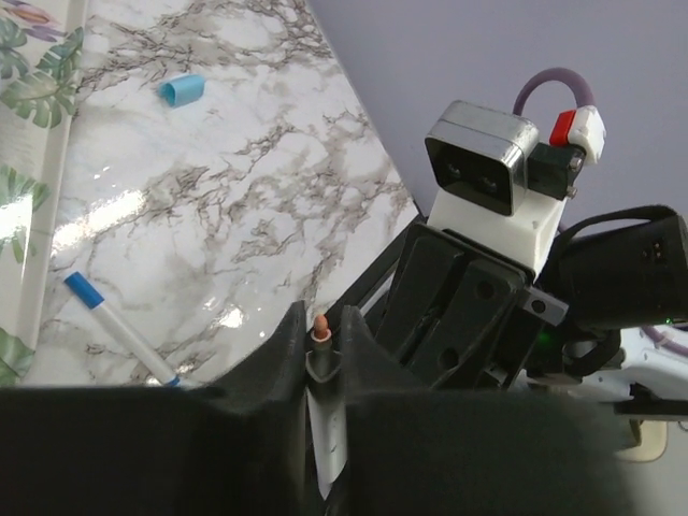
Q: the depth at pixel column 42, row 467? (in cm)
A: 3 centimeters
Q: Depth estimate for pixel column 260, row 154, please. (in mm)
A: 484 millimeters
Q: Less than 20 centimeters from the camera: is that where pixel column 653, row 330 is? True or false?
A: false
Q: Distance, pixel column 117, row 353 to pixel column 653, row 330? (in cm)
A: 44 centimeters
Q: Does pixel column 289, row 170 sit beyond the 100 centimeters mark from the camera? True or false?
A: false
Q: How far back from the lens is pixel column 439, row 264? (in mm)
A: 189 millimeters
